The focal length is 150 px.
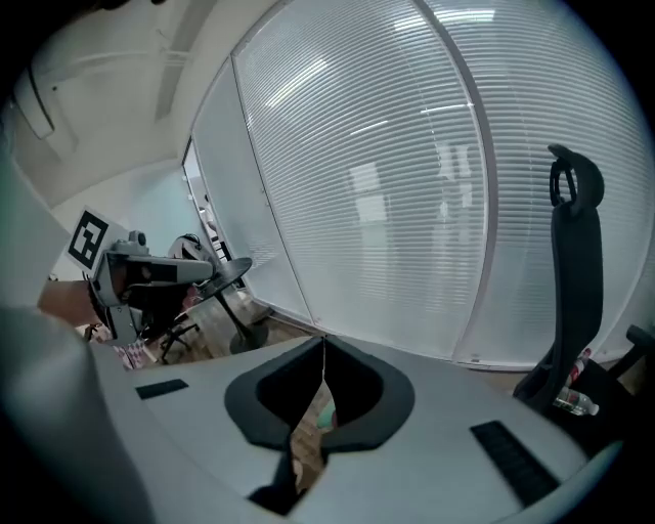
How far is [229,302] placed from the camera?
83.93 inches

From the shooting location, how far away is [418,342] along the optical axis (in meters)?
0.80

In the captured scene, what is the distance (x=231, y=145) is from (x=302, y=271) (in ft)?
3.68

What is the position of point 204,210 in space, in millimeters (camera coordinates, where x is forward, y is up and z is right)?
(2117, 833, -2052)

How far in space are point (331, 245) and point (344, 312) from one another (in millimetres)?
501

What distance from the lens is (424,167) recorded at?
0.45 m

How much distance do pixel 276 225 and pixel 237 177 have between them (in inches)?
21.40

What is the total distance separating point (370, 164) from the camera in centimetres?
55.1

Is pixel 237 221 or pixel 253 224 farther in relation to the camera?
pixel 237 221

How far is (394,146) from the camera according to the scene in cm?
47.3

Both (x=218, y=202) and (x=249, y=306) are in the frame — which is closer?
(x=218, y=202)

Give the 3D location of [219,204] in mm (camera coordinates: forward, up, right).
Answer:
(1402, 597, -1146)

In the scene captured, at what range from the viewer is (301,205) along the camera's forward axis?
2.744 ft

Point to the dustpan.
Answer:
(324,417)

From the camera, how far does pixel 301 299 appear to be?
1.27 metres

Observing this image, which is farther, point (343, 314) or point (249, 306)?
point (249, 306)

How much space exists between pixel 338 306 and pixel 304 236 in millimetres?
528

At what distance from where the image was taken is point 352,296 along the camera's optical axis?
931 mm
